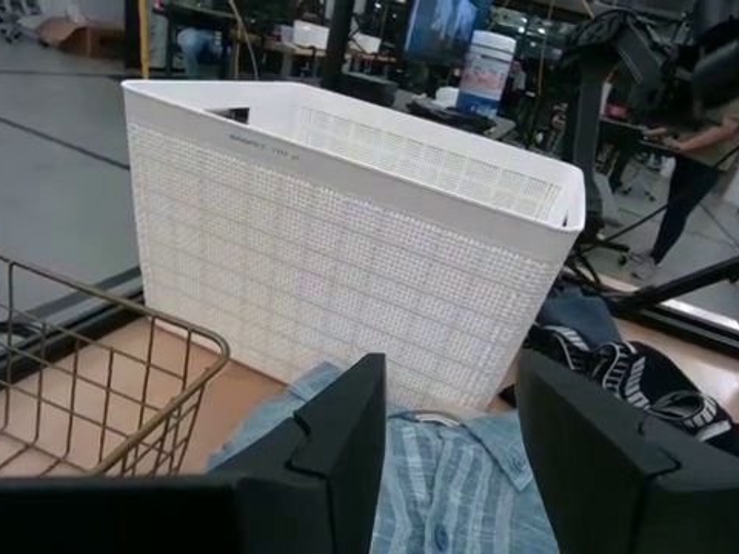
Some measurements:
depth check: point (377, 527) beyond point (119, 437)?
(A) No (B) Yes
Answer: (A) No
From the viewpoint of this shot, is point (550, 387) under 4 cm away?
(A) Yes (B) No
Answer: (B) No
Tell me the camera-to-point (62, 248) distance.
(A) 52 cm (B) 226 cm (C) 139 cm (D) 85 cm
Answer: (B) 226 cm
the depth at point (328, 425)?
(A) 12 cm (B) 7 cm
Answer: (B) 7 cm
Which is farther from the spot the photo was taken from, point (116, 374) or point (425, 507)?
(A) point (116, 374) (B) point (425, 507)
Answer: (A) point (116, 374)
